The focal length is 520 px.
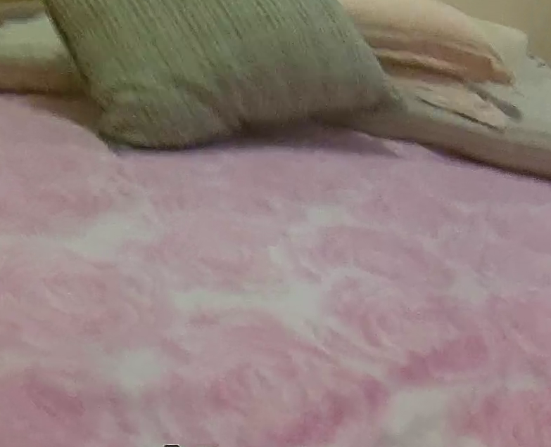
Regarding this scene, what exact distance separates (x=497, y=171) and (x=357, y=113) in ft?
0.86

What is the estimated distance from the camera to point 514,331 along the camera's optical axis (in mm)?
377

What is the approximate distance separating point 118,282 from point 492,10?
6.614ft

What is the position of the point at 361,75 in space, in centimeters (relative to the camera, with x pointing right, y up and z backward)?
(12.1, 20.6, -70.2)

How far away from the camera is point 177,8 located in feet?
2.12

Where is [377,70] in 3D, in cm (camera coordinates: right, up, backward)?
(14.7, 21.9, -71.6)

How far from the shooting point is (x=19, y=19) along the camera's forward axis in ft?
5.54

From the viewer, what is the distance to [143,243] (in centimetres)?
40.8

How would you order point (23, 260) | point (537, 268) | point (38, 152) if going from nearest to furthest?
point (23, 260) → point (537, 268) → point (38, 152)

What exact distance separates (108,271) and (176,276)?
0.162ft

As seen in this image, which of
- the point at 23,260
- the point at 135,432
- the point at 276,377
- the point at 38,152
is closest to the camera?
the point at 135,432

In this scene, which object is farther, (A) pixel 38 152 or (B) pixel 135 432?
(A) pixel 38 152

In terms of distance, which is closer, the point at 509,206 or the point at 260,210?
the point at 260,210

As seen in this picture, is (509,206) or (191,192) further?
(509,206)

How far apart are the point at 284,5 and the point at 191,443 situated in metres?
0.60

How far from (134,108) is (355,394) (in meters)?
0.46

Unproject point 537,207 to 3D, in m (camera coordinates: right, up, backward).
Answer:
(0.369, 0.038, -0.680)

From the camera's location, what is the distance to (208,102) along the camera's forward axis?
63.2 cm

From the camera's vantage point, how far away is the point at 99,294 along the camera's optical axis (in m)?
0.33

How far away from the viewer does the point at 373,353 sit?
1.059 feet

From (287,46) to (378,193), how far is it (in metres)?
0.23

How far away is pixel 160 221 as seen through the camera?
0.45 m

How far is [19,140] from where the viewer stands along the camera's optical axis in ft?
2.01
